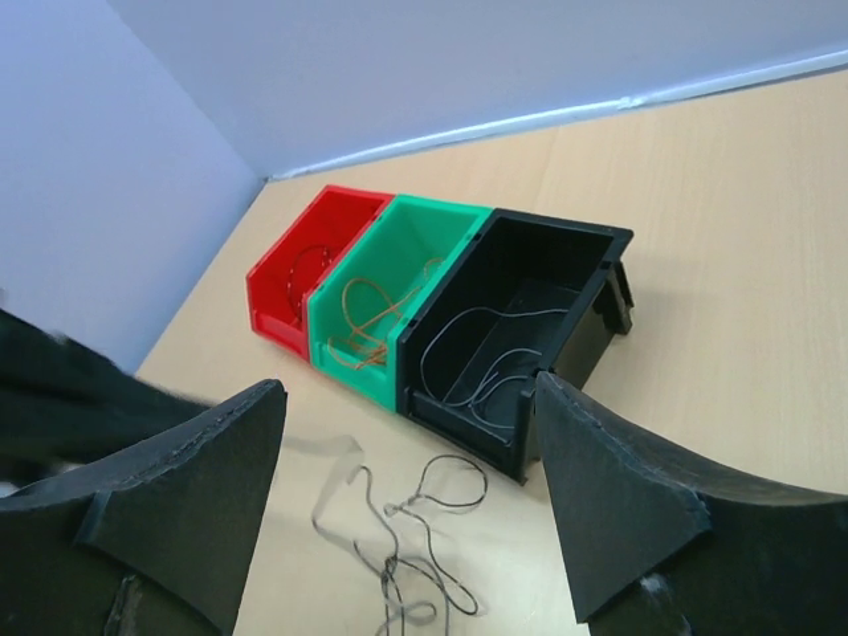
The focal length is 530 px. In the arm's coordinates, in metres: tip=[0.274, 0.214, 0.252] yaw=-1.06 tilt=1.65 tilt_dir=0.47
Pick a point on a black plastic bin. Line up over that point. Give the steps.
Black plastic bin: pixel (528, 264)
Spot straight below the gripper: (603, 610)
Gap right in the picture ≈ 0.007 m, after correcting for the viewing angle (in raw pixels, the point is left of the landing spot)
Gap up in the picture ≈ 0.262 m
Picture right, in the arm's axes = (cos(yaw), sin(yaw)) = (cos(-1.06), sin(-1.06)) = (0.489, -0.872)
Picture up, in the arm's axes = (-sin(yaw), cos(yaw)) = (0.872, 0.489)
Move = gap right × picture right + gap up × picture up = 0.007 × (0.489, -0.872) + 0.262 × (0.872, 0.489) = (0.232, 0.122) m
New position = tip + move = (0.274, 0.214) + (0.232, 0.122) = (0.506, 0.336) m
Distance to move = √(0.232² + 0.122²) = 0.262 m
Lined up already (within 0.02 m)? 0.262 ≥ 0.02, so no
